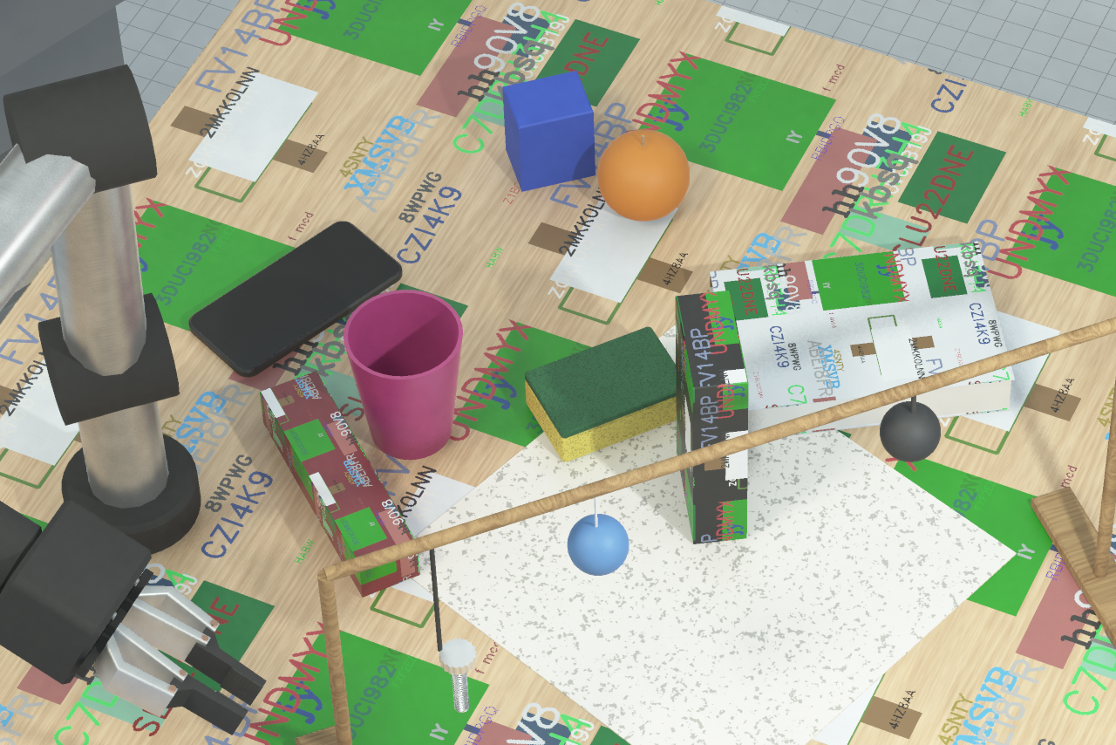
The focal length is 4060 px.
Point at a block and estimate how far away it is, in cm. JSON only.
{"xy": [549, 131], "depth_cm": 307.0}
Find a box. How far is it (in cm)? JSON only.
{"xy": [711, 413], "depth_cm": 277.4}
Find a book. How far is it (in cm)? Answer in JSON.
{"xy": [866, 332], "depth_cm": 296.1}
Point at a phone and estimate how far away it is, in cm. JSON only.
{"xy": [295, 298], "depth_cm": 303.6}
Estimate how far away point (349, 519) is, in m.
2.86
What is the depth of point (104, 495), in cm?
286.9
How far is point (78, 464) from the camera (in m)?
2.90
